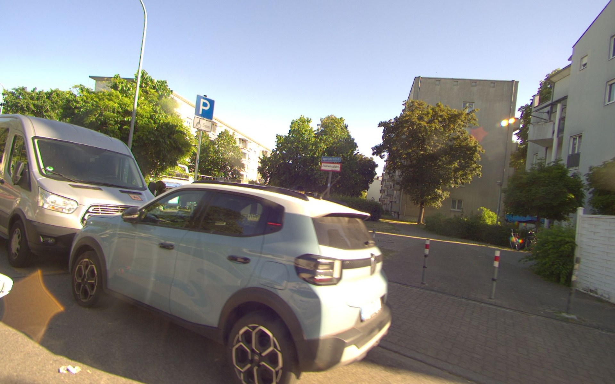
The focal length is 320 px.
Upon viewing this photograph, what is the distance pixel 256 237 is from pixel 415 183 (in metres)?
30.3

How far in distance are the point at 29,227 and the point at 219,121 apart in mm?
69258

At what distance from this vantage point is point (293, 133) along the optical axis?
115 feet

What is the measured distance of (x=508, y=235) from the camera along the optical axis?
18217 millimetres

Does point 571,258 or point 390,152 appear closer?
point 571,258

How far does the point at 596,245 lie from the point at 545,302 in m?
2.50

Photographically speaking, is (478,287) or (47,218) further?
(478,287)

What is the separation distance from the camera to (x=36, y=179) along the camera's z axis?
187 inches

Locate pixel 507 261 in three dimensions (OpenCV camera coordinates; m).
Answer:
(7.31, 2.16, 11.64)

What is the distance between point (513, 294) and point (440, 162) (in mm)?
33031

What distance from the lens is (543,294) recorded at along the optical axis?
23.0 feet

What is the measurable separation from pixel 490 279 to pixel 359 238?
698cm

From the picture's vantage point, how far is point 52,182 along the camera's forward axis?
4.79 m

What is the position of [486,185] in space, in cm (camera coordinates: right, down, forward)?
(2037, -170, 3627)

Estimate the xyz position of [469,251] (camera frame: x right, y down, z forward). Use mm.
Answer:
(6879, 2112, 13548)

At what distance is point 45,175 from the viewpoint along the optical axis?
223 inches

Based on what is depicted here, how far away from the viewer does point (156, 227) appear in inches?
126

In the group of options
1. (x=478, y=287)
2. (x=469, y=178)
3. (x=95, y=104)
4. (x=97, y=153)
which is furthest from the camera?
(x=469, y=178)

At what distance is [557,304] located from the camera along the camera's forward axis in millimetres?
6265

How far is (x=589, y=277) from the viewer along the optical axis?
7623 millimetres

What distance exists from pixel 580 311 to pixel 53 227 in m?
9.03

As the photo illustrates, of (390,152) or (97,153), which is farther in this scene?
(390,152)

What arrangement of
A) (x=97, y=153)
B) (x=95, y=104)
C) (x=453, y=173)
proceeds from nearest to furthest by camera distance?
(x=97, y=153), (x=95, y=104), (x=453, y=173)
